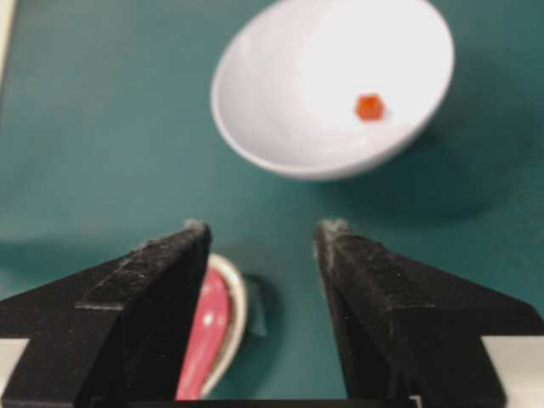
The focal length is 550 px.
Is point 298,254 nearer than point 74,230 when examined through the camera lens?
Yes

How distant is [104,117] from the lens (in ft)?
1.622

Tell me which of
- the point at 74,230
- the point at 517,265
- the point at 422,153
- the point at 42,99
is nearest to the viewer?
the point at 517,265

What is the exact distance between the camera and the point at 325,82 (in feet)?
1.332

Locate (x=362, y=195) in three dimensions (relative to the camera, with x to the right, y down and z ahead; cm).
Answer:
(6.3, -1.1, 37.3)

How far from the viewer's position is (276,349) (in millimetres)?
339

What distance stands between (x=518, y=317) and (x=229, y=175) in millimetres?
336

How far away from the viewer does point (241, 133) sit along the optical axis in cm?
35.4

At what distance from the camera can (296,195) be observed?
39.0cm

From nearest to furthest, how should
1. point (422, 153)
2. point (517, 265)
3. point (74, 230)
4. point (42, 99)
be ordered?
point (517, 265), point (422, 153), point (74, 230), point (42, 99)

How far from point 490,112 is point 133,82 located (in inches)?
12.18

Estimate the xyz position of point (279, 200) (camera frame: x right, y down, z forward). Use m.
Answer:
(0.008, -0.008, 0.392)

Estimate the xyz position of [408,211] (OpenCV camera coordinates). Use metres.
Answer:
(0.090, 0.000, 0.356)

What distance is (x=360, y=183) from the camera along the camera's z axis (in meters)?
0.378

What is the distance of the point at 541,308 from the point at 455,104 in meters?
0.154

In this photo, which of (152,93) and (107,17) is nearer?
(152,93)

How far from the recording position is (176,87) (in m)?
0.485

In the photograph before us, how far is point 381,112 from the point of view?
380 millimetres

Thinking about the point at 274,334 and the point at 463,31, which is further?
the point at 463,31

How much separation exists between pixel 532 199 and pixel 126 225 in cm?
28.4

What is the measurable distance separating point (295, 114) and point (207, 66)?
0.126m

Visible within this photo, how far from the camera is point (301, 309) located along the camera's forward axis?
1.139 ft

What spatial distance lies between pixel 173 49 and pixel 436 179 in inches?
11.05
